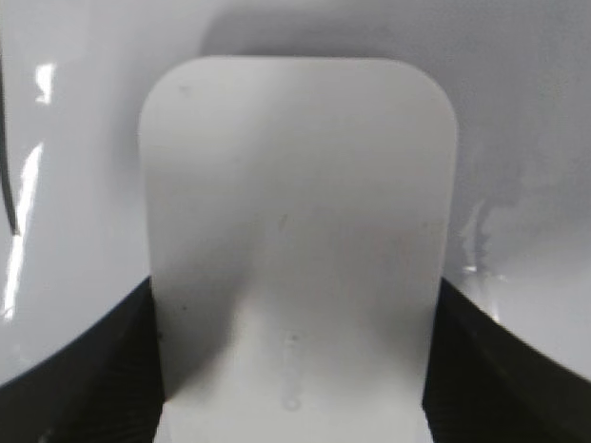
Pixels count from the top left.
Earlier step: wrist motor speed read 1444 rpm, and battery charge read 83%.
Is it the case that the point at (98, 136) lies farther from the camera than the spot seen at (294, 211)? Answer: Yep
Which is at a greater distance from the camera, the point at (536, 178) or the point at (169, 200)? Answer: The point at (536, 178)
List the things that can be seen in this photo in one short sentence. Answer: There is a pale, rounded object, two dark gripper fingers, a shiny grey surface and a thin dark strip at the left edge.
The point at (538, 398) or the point at (246, 321): which one is farther away from the camera? Answer: The point at (246, 321)
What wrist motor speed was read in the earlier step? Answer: 1444 rpm
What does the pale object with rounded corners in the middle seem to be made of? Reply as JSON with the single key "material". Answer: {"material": "plastic"}
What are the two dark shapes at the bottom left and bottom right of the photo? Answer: Gripper fingers
